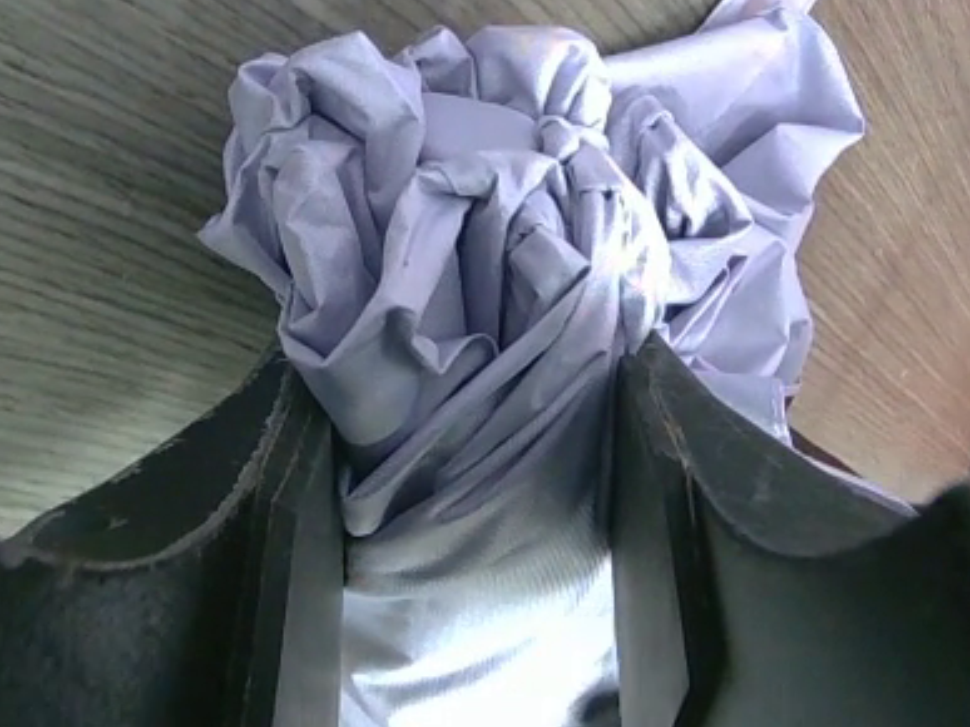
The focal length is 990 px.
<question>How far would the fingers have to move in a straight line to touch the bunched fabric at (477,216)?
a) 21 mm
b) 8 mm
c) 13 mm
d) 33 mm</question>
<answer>d</answer>
